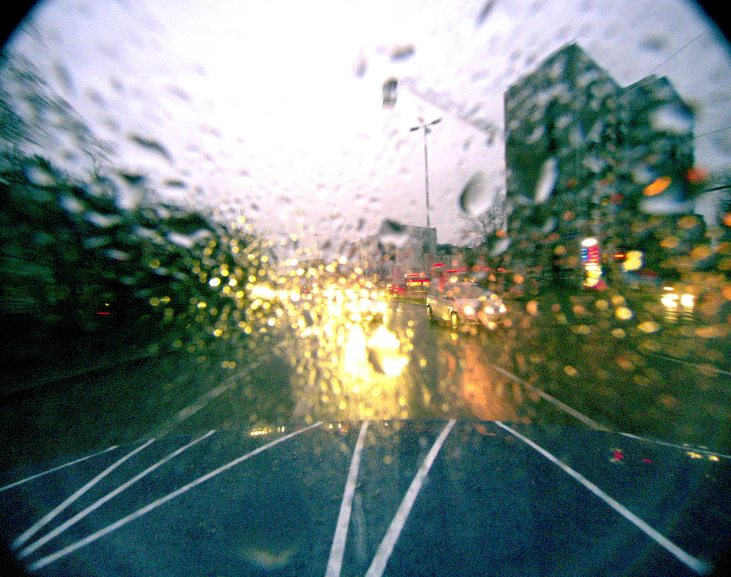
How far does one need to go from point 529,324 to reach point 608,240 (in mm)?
61524

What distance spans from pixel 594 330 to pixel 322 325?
1027 centimetres

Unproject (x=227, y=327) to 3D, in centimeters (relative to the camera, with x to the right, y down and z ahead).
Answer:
(-673, 174, 1234)

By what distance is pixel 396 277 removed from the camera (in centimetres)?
2810

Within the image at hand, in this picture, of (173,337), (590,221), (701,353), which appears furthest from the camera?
(590,221)

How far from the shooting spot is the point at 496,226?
38278mm

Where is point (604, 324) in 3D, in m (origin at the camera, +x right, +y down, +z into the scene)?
(8.12, 1.15, 8.78)

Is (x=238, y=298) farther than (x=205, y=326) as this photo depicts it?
Yes

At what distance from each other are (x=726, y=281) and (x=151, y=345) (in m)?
87.1

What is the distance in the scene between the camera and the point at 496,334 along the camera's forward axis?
8484 mm

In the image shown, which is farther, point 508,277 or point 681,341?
point 508,277

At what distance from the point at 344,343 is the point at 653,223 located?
7791 centimetres

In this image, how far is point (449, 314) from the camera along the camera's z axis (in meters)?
9.04

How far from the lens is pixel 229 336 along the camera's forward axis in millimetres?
10174

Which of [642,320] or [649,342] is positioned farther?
[642,320]

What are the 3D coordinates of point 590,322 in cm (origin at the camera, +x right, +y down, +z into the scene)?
(772, 106, 885)

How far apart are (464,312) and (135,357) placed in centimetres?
1011

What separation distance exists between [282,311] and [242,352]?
13.5 meters

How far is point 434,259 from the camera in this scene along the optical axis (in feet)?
67.3

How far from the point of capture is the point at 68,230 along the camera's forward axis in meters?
6.93

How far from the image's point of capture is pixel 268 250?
32.9 m

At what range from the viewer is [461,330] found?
889 cm

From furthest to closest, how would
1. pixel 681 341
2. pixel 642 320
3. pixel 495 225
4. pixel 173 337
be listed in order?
pixel 495 225 > pixel 173 337 > pixel 642 320 > pixel 681 341
